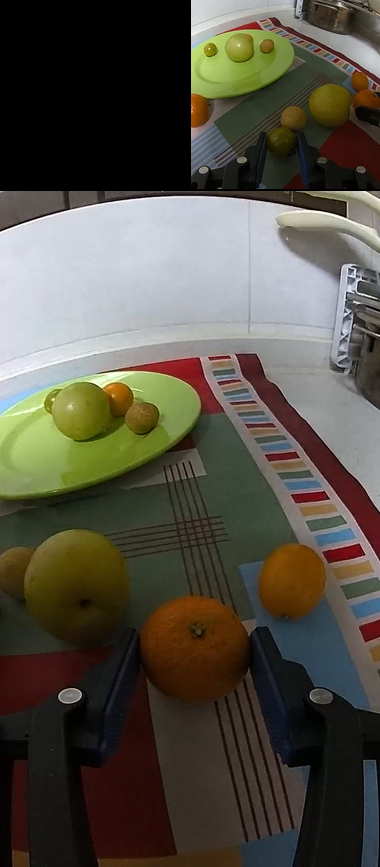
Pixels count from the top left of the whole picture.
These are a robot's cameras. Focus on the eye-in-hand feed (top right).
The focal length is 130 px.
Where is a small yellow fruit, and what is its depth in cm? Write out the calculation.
Location: (293, 118)
Opposite edges: (282, 113), (306, 123)
Apparent size = √((306 − 282)² + (123 − 113)²) = 26 px
Actual size ≈ 2.8 cm
Distance from the camera = focal length × actual size / apparent size = 130 × 2.8 / 26 = 14.0 cm
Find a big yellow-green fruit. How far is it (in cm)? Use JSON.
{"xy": [329, 105], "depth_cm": 12.3}
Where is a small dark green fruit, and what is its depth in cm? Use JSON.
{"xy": [282, 145], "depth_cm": 10.4}
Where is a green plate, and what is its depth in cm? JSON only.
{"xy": [213, 77], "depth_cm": 18.7}
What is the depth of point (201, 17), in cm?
22.2
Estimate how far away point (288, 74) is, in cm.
20.8
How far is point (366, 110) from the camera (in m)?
0.13
